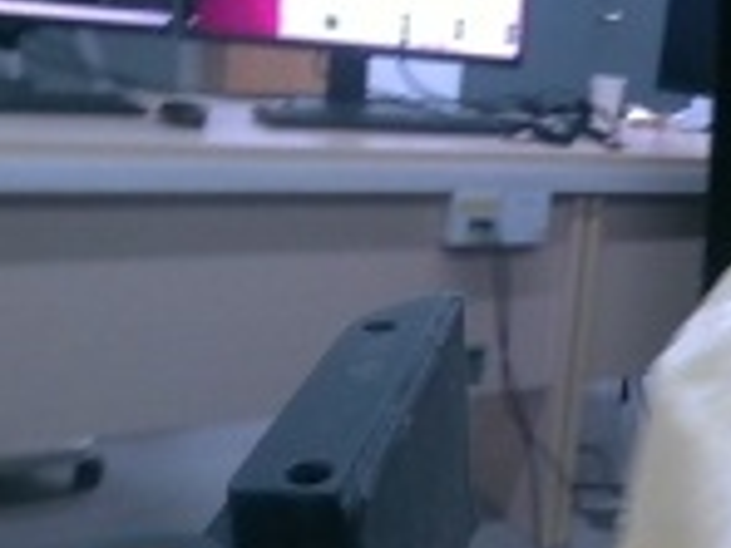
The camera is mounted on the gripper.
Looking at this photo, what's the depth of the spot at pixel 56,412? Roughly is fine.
roughly 1.5 meters
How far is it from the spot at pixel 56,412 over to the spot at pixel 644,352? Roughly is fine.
roughly 0.9 meters
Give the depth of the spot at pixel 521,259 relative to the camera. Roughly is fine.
roughly 1.7 meters
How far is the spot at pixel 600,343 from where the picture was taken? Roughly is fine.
roughly 1.8 meters
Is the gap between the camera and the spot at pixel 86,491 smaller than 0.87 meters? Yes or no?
no
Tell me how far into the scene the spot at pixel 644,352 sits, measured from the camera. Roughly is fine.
roughly 1.8 meters
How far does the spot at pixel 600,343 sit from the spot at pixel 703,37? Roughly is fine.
roughly 0.8 meters
